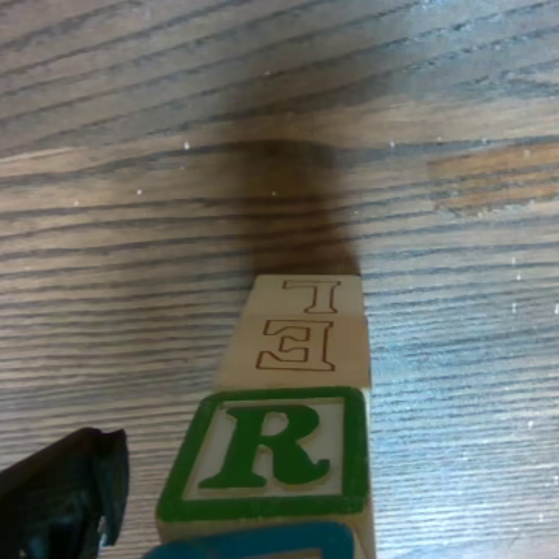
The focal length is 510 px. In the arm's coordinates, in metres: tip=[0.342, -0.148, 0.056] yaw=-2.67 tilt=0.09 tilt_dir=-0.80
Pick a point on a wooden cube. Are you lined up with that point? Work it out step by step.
Wooden cube: at (269, 471)
Where the gripper would land: (341, 316)
Error right in the picture: about -0.009 m
Error up in the picture: about 0.013 m, after correcting for the viewing angle (in raw pixels, the point is below the landing spot)
Picture right, in the arm's axes = (cos(yaw), sin(yaw)) = (cos(-2.67), sin(-2.67)) = (-0.891, -0.454)
Picture up, in the arm's axes = (-sin(yaw), cos(yaw)) = (0.454, -0.891)
Move = error right * picture right + error up * picture up = -0.009 * (-0.891, -0.454) + 0.013 * (0.454, -0.891) = (0.014, -0.007) m
Goal = tip + move = (0.342, -0.148) + (0.014, -0.007) = (0.356, -0.155) m
Distance to move = sqrt(0.014^2 + (-0.007)^2) = 0.016 m
Lined up (within 0.02 m)? 0.016 < 0.02, so yes
